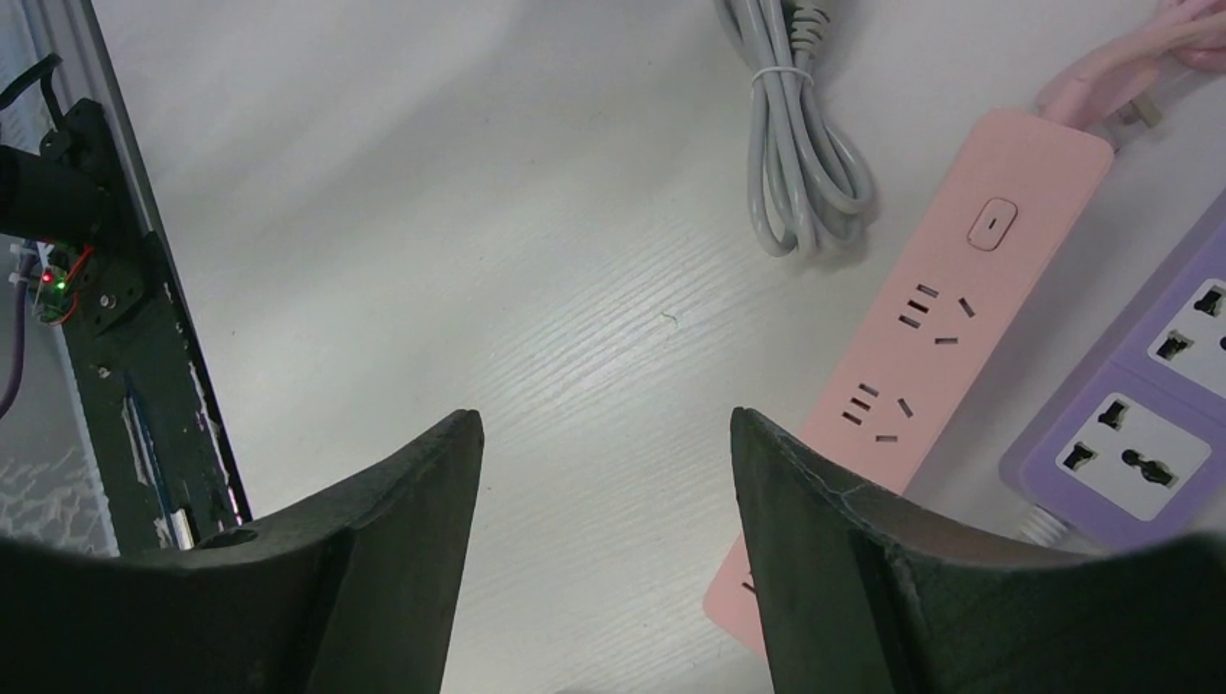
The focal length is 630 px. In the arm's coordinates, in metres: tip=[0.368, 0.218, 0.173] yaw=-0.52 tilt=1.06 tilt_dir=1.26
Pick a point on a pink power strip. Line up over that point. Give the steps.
Pink power strip: pixel (1028, 169)
Going straight down, the gripper lands at: (721, 426)
Offset right in the image ≈ 0.119 m
Offset up in the image ≈ 0.088 m
Image right, in the arm's axes = (cos(yaw), sin(yaw)) = (cos(-0.52), sin(-0.52)) = (0.868, -0.497)
Image up, in the arm's axes = (-sin(yaw), cos(yaw)) = (0.497, 0.868)
Move = offset right × image right + offset up × image up = 0.119 × (0.868, -0.497) + 0.088 × (0.497, 0.868) = (0.147, 0.017) m
New position = tip + move = (0.368, 0.218) + (0.147, 0.017) = (0.515, 0.235) m
Distance to move = √(0.147² + 0.017²) = 0.148 m
Already lined up (within 0.02 m)? 0.148 ≥ 0.02, so no
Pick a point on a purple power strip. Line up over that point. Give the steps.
Purple power strip: pixel (1116, 456)
Going straight down, the gripper lands at: (721, 426)
Offset right in the image ≈ 0.146 m
Offset up in the image ≈ -0.011 m
Image right, in the arm's axes = (cos(yaw), sin(yaw)) = (cos(-0.52), sin(-0.52)) = (0.868, -0.497)
Image up, in the arm's axes = (-sin(yaw), cos(yaw)) = (0.497, 0.868)
Move = offset right × image right + offset up × image up = 0.146 × (0.868, -0.497) + (-0.011) × (0.497, 0.868) = (0.121, -0.082) m
New position = tip + move = (0.368, 0.218) + (0.121, -0.082) = (0.489, 0.136) m
Distance to move = √(0.121² + (-0.082)²) = 0.146 m
Already lined up (within 0.02 m)? 0.146 ≥ 0.02, so no
